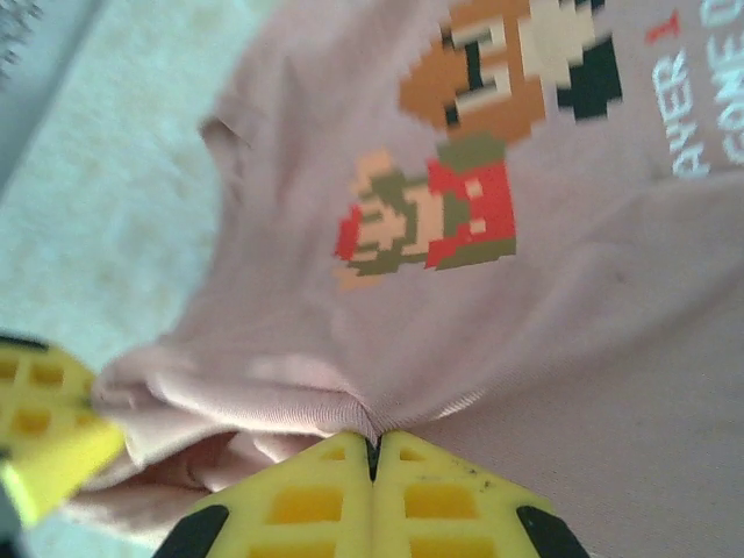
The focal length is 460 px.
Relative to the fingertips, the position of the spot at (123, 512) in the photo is lower.
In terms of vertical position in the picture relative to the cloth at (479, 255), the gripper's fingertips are further down.
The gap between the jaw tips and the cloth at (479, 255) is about 5.2 in.
